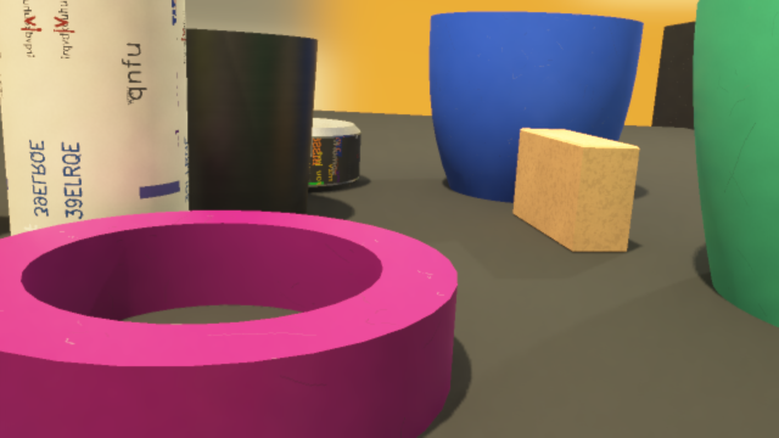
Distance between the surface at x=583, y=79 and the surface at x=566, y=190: 9 centimetres
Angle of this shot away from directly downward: 77 deg
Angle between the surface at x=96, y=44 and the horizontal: 90 deg
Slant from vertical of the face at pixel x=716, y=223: 14 deg
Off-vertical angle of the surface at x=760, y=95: 9 deg
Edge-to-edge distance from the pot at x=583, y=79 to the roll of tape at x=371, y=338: 17 centimetres
